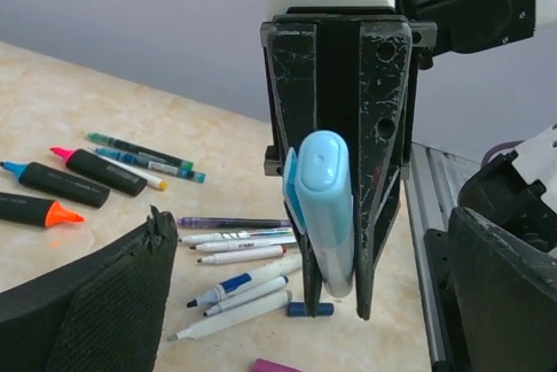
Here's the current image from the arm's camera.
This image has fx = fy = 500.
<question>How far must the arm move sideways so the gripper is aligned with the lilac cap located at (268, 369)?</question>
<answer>3.4 centimetres left</answer>
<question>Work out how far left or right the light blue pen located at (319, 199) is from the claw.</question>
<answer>0.1 centimetres right</answer>
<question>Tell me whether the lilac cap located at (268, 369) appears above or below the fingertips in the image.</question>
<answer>below</answer>
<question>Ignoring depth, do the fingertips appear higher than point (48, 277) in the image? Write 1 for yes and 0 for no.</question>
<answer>1</answer>
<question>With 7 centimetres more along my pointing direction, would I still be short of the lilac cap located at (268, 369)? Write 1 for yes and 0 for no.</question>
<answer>0</answer>
